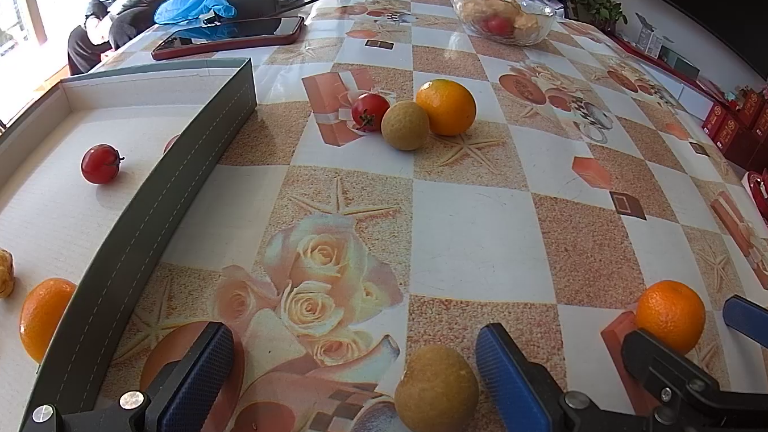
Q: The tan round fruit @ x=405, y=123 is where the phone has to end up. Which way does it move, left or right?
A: right
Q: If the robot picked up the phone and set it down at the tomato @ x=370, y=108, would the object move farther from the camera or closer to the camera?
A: closer
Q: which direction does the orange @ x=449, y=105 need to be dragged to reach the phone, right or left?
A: left
